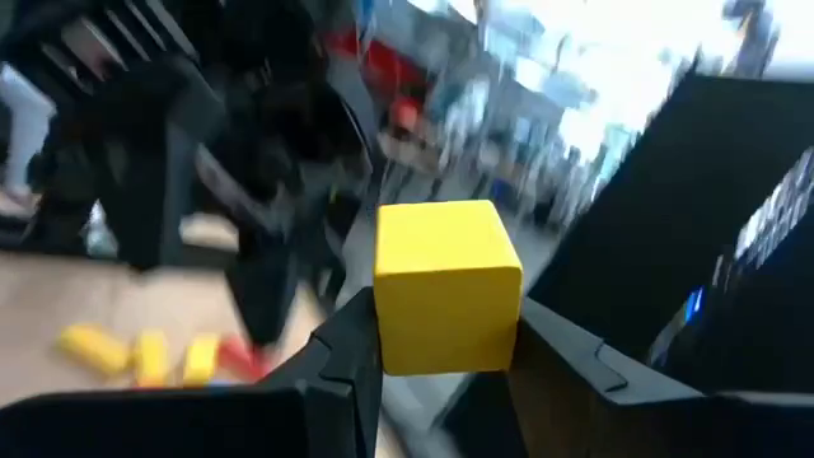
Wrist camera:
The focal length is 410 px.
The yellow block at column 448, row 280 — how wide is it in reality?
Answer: About 0.03 m, judging by the image.
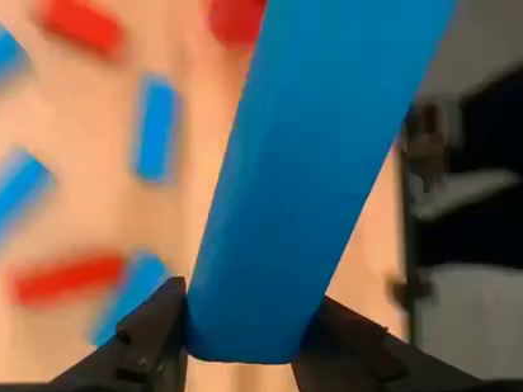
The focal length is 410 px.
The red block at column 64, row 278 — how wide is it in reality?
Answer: About 0.02 m, judging by the image.
